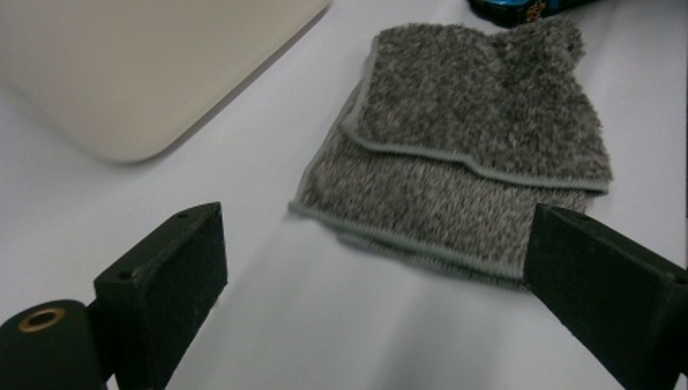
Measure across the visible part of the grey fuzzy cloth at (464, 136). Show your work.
Real span ≈ 14.8 cm
Endpoints: (363, 81), (583, 201)
Span in the image = sqrt((583 - 363)^2 + (201 - 81)^2) = 251 px
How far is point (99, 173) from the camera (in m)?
0.229
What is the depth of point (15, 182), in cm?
22.8
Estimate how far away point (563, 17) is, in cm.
29.2
